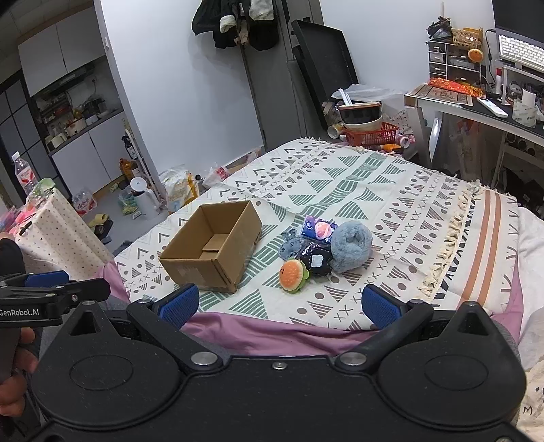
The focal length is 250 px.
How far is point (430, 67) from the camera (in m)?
0.704
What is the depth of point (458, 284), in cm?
36.2
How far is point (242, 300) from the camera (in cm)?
46.1
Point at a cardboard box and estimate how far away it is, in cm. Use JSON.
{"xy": [216, 229], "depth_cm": 65.0}
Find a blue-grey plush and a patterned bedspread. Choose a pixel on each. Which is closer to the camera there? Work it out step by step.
Blue-grey plush: pixel (352, 237), depth ≈ 44.7 cm
Patterned bedspread: pixel (410, 206), depth ≈ 56.1 cm
Depths: 44.7 < 56.1
Answer: blue-grey plush
